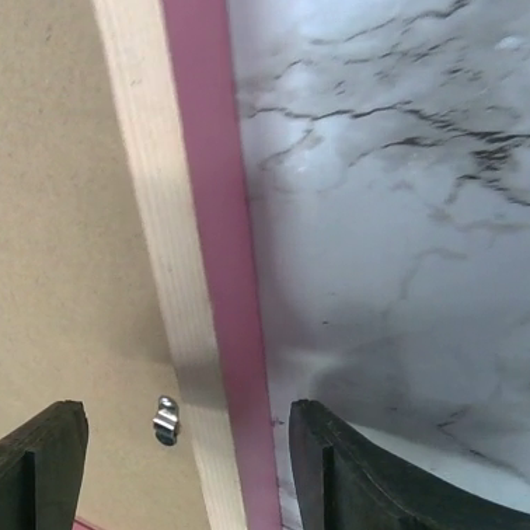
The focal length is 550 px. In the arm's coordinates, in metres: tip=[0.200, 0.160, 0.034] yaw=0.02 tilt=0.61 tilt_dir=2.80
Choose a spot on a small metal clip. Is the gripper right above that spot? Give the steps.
Small metal clip: at (167, 426)
Going straight down, the gripper lands at: (191, 407)
Gap right in the picture ≈ -0.019 m
Gap up in the picture ≈ -0.028 m
Picture right, in the arm's axes = (cos(yaw), sin(yaw)) = (cos(0.02), sin(0.02)) = (1.000, 0.020)
Picture up, in the arm's axes = (-sin(yaw), cos(yaw)) = (-0.020, 1.000)
Move = gap right * picture right + gap up * picture up = -0.019 * (1.000, 0.020) + (-0.028) * (-0.020, 1.000) = (-0.018, -0.028) m
Target = tip + move = (0.200, 0.160) + (-0.018, -0.028) = (0.182, 0.132) m
Length of the move = sqrt((-0.018)^2 + (-0.028)^2) = 0.033 m
Lined up (within 0.02 m)? 0.033 >= 0.02, so no
